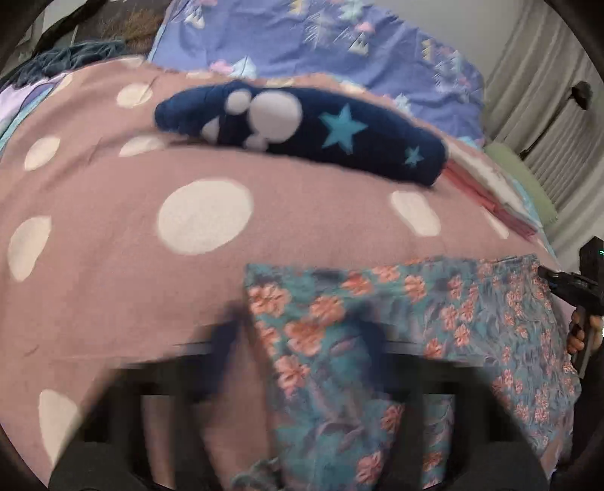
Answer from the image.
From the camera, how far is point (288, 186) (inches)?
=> Depth: 7.3 inches.
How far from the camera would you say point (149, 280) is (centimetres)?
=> That's 11.2 centimetres.
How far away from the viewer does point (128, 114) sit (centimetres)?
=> The camera is 23.9 centimetres from point (128, 114).
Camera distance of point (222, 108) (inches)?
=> About 8.7 inches.
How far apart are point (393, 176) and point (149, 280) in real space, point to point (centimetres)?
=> It's about 26.8 centimetres.
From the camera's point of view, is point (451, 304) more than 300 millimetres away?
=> no
